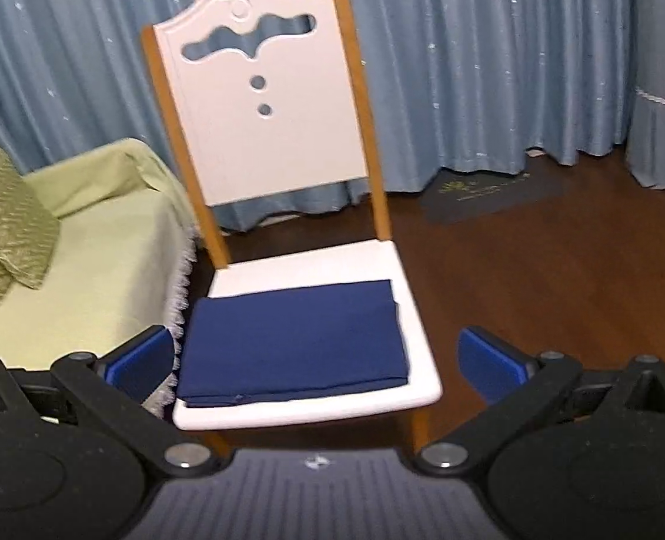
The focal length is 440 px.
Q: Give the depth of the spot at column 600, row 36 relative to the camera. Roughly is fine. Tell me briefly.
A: I'd estimate 126 centimeters.
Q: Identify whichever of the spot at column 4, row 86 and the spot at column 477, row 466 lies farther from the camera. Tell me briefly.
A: The spot at column 4, row 86 is further away.
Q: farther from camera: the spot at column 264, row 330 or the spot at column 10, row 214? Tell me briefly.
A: The spot at column 10, row 214 is deeper.
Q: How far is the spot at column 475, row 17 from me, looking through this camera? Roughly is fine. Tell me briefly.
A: That's 127 centimeters.
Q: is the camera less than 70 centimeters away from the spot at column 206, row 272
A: no
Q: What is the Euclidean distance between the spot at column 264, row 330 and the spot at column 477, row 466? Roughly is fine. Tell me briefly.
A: Estimated: 61 centimeters.
